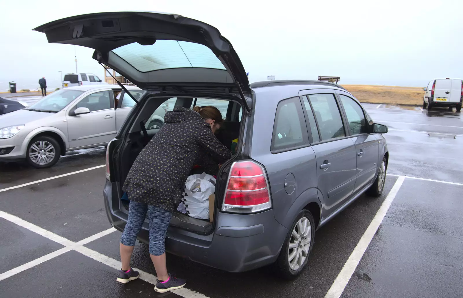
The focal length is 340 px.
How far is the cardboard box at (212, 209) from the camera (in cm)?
279.9
